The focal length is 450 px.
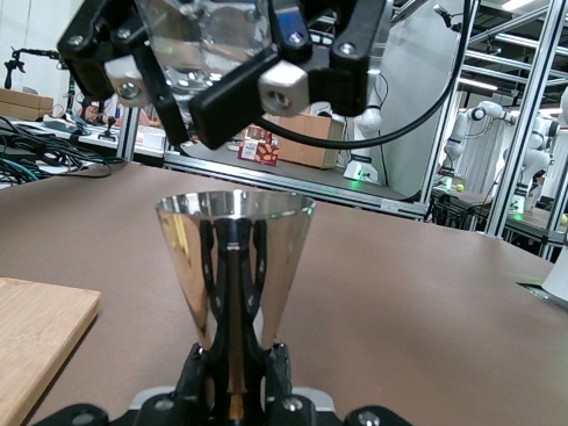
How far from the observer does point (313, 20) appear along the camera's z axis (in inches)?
8.97

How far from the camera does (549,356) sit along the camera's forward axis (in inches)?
20.51

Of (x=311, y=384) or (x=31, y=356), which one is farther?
(x=311, y=384)

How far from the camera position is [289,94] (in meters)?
0.192

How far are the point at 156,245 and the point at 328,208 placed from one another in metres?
0.760

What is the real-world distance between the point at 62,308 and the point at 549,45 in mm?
1490

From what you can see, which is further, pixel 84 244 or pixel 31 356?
pixel 84 244

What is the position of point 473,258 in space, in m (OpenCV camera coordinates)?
(0.425, 0.101, 1.028)

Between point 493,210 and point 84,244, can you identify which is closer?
point 84,244

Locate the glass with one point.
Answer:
[201, 16]

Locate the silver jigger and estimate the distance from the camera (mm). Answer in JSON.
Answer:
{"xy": [232, 265], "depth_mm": 112}

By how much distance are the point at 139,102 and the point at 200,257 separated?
0.125 meters

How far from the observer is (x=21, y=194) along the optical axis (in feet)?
2.347

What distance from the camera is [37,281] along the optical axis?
1.358ft

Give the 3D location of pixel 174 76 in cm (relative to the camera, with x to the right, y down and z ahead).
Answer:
(-4.8, -6.0, 19.4)

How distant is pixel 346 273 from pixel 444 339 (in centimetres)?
20.1

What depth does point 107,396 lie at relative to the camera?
279mm

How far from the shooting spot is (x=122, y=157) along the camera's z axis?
1365mm

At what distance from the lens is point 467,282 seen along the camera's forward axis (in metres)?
0.787
